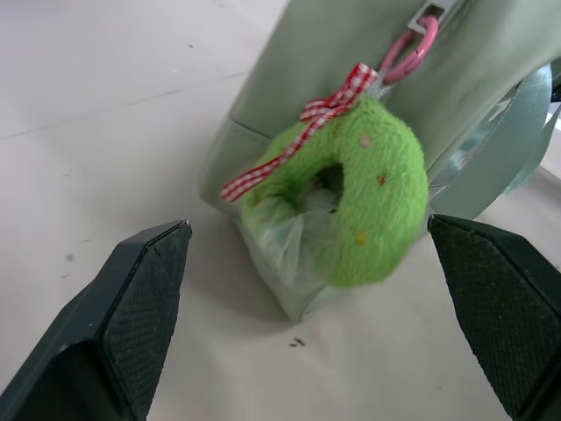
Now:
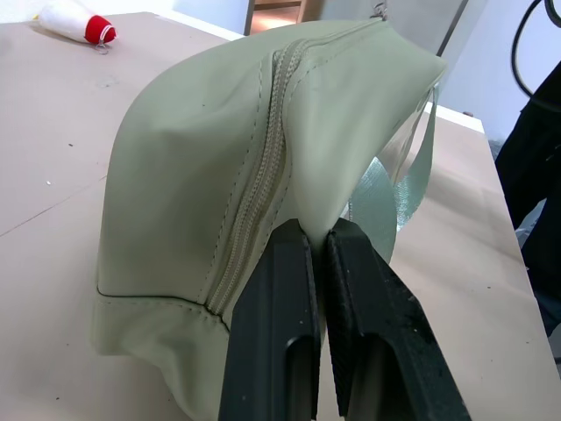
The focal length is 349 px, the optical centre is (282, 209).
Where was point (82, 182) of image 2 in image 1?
[201, 78]
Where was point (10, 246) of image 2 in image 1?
[144, 112]
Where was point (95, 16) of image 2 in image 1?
out of view
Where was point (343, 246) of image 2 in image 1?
on the gripper
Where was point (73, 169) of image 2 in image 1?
[193, 66]
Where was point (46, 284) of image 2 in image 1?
[173, 149]
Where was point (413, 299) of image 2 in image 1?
on the gripper
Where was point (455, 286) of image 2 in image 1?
hidden
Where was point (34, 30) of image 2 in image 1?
out of view
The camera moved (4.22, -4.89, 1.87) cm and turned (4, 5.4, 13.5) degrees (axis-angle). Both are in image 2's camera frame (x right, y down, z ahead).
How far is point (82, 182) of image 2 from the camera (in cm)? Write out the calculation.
Same point in image 1: (201, 78)
Lens distortion: small
With the camera's turn undone = (201, 78) rotated by (-4, -5.4, -13.5) degrees = (142, 128)
Disparity in x = 142 - 82 = 60 px
Pixels from centre = 142 - 282 = -140 px
Depth = (focal length * move right - pixels from centre * move ahead) / disparity = (349 * 4.22 - (-140) * 1.87) / 60 = (1472.78 - (-261.8)) / 60 = 1734.58 / 60 = 28.9 cm
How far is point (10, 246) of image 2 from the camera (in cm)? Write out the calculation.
Same point in image 1: (144, 112)
Lens distortion: too large to triangulate
Depth ~ 21.8 cm
